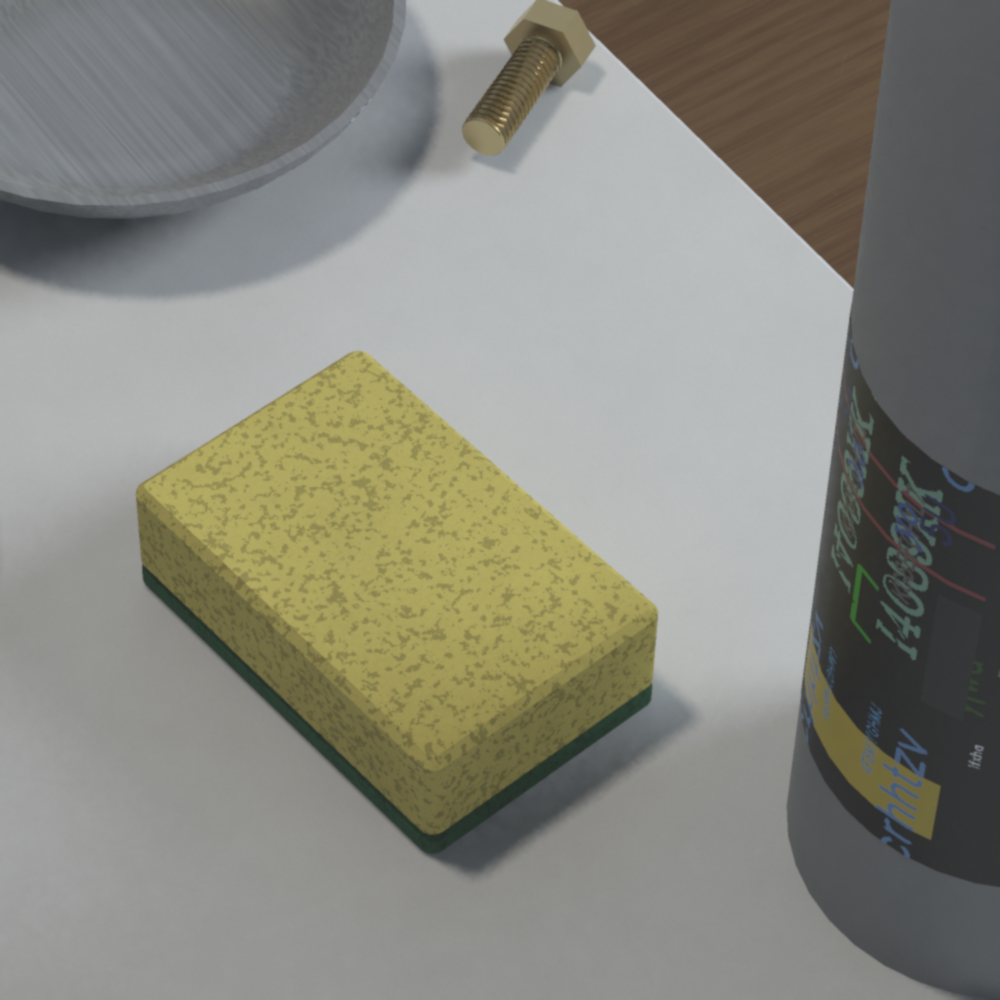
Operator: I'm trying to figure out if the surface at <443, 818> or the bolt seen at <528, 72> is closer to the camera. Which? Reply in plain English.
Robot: The surface at <443, 818>, I think.
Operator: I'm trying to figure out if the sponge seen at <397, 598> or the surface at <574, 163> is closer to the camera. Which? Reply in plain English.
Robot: The sponge seen at <397, 598>, I think.
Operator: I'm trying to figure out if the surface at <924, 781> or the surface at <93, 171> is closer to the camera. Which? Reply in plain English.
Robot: The surface at <924, 781>, I think.
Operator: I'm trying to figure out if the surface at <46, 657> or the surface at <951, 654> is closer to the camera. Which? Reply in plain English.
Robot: The surface at <951, 654>, I think.
